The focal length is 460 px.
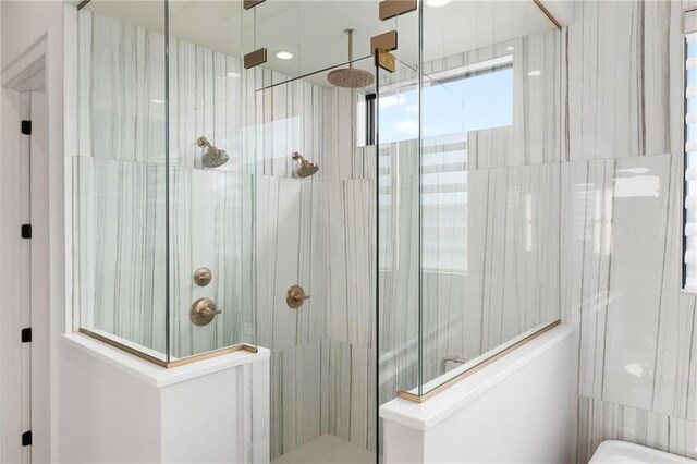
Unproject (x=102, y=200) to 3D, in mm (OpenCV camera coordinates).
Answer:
(-890, -112, 1652)

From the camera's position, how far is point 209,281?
1386 mm

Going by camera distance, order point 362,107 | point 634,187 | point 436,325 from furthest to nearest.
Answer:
point 634,187 → point 362,107 → point 436,325

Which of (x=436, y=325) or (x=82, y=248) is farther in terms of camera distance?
(x=82, y=248)

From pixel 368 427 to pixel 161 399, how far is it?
1.90 ft

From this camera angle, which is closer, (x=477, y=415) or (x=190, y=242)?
(x=477, y=415)

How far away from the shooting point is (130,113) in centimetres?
152

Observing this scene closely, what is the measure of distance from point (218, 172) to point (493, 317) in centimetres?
94

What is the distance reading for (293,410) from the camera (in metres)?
1.47

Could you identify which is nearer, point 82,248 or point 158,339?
point 158,339

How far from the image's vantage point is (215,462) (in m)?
1.30

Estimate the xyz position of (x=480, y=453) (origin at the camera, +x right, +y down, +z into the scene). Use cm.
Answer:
(32, 54, 111)

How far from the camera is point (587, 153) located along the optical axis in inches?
64.6

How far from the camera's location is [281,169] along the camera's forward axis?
4.68 ft

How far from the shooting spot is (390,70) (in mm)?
1008

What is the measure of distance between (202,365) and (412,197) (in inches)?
29.4

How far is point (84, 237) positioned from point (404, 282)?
4.30 feet

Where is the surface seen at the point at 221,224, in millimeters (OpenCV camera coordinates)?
(-389, -22, 1396)

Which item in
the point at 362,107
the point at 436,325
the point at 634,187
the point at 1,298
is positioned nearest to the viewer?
the point at 436,325

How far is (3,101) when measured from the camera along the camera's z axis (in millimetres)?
2291

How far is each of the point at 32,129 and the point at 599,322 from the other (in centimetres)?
277

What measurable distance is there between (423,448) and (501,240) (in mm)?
721

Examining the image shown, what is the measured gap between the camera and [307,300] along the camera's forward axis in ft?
4.81
